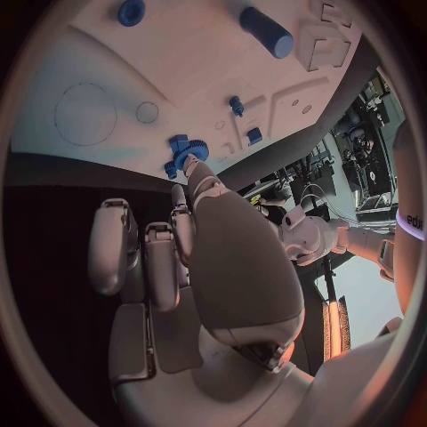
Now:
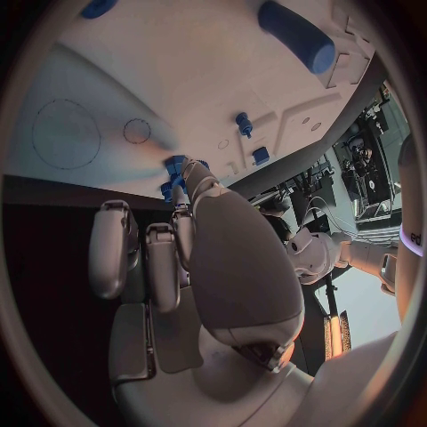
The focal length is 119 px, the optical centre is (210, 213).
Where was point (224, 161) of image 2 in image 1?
[221, 141]
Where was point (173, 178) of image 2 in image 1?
[175, 156]
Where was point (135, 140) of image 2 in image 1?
[145, 119]
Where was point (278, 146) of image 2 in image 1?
[271, 128]
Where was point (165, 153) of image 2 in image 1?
[169, 132]
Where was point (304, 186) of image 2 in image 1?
[303, 173]
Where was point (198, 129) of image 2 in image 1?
[198, 111]
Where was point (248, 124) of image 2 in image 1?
[240, 106]
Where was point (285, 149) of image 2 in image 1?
[278, 131]
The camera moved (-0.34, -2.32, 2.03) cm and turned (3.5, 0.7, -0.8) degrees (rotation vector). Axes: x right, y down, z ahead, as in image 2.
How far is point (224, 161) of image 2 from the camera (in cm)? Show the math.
In image 1: (221, 141)
Lens distortion: too large to triangulate
Depth ≈ 18.6 cm
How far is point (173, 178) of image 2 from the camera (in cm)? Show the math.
In image 1: (175, 156)
Lens distortion: too large to triangulate
Depth ≈ 15.7 cm
